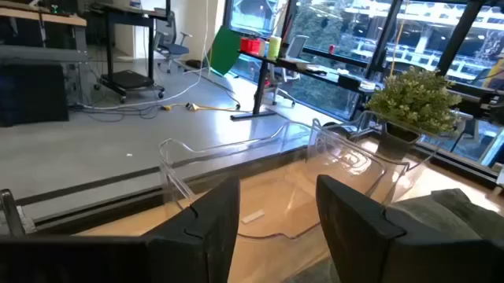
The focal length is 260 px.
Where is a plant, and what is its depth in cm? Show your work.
Location: (413, 101)
Edges: (408, 123), (425, 71)
Span in the image = sqrt((425 - 408)^2 + (123 - 71)^2) = 55 px
Real span ≈ 12.1 cm
Distance = focal length * real span / span in the image = 260 * 12.1 / 55 = 57.2 cm
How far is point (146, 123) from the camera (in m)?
2.490
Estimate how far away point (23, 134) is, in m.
1.942
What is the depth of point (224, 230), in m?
0.077
